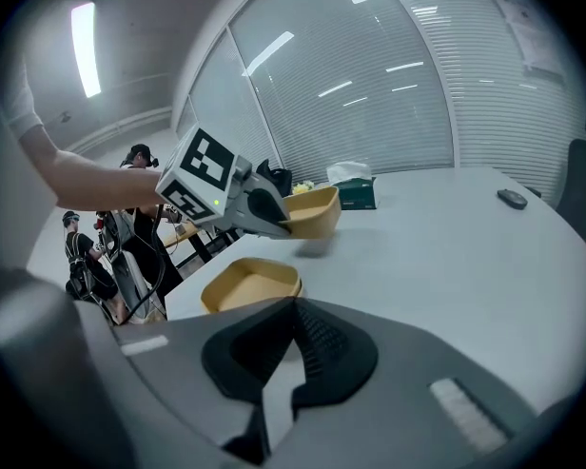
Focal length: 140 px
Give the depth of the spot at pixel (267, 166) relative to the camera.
0.825 m.

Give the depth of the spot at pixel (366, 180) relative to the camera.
0.356 m.

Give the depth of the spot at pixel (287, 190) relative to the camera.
0.811 m.

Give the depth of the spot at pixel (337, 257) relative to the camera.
0.266 m.

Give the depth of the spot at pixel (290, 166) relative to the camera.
0.997 m.

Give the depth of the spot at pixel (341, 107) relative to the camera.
0.575 m.

